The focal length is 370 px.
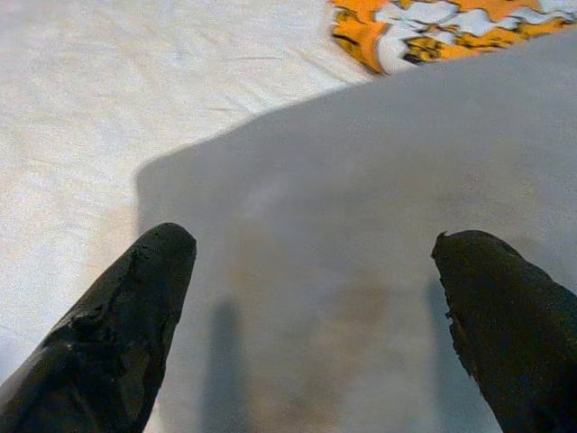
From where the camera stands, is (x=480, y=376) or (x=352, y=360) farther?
(x=352, y=360)

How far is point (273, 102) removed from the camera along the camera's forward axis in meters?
0.46

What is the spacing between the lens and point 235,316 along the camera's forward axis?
0.490 ft

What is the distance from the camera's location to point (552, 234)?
126 millimetres

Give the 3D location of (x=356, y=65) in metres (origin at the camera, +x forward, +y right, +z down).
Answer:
(0.526, 0.099, -0.216)

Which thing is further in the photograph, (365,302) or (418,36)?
(418,36)

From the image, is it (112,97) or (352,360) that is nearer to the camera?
(352,360)

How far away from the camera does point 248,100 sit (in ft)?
1.53

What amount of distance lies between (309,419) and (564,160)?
0.14 m

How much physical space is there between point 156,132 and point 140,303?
38.6 centimetres

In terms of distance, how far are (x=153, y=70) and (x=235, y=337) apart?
0.49m

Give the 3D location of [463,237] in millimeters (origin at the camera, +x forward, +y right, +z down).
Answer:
(94, 46, 6)

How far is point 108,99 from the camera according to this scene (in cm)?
47.1

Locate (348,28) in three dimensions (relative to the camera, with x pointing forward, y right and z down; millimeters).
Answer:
(587, 97, -301)

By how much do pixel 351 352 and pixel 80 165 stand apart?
36.1cm

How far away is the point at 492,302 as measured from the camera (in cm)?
7.8

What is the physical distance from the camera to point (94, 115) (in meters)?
0.45

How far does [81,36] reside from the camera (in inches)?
24.31

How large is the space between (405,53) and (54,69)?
0.50 m

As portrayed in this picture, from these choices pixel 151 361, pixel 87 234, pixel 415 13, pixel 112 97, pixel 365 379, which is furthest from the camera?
pixel 415 13

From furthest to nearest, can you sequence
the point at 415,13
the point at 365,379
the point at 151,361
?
1. the point at 415,13
2. the point at 365,379
3. the point at 151,361

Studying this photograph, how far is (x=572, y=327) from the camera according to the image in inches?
2.42

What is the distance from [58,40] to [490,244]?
744 millimetres
